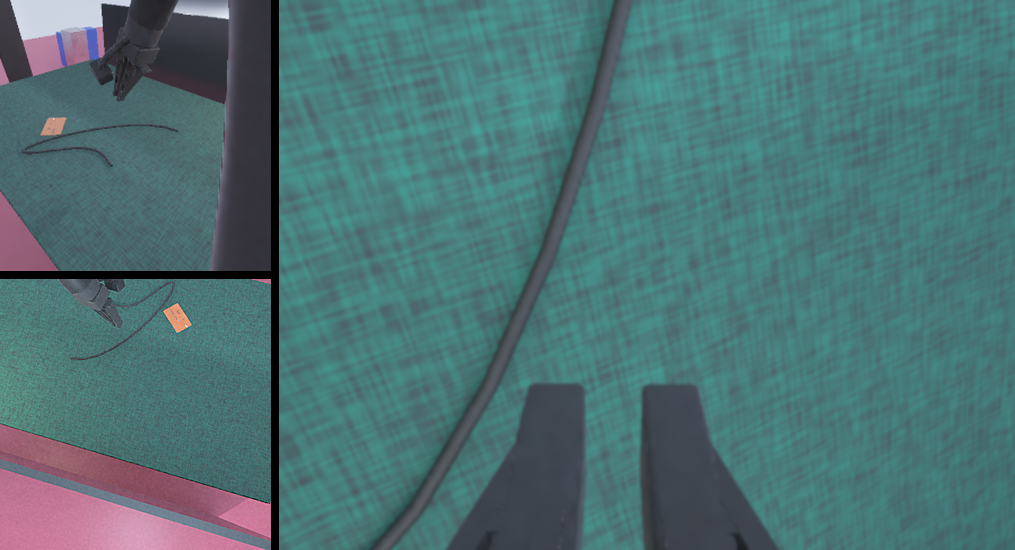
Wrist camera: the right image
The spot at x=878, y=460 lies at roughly 31.4 centimeters from the camera.
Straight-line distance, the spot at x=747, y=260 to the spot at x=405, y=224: 13.3 centimeters.
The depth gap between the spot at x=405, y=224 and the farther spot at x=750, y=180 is 5.4 centimeters.
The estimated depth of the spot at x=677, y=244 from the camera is 21.8 centimeters.
